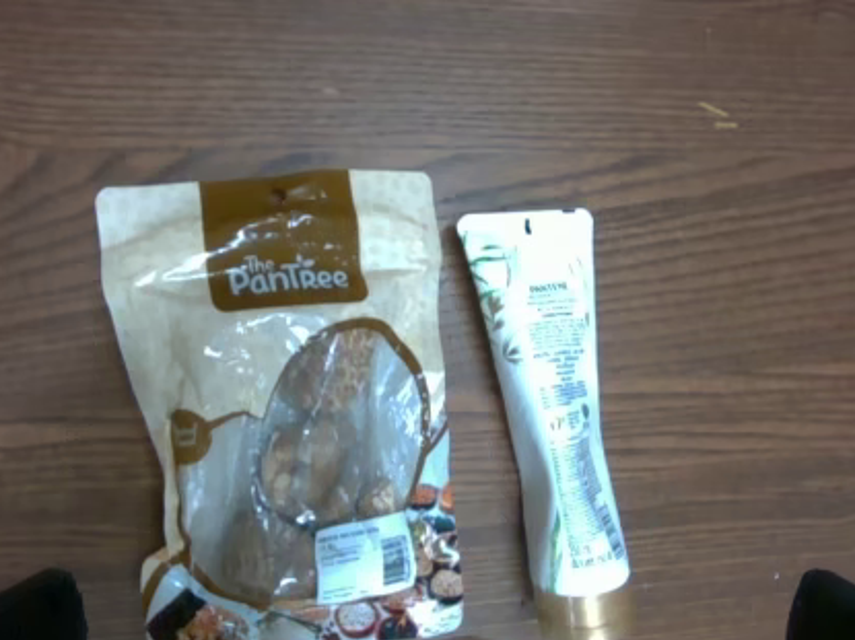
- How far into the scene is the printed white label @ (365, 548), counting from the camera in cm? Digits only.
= 31.5
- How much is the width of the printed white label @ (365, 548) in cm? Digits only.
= 4.5
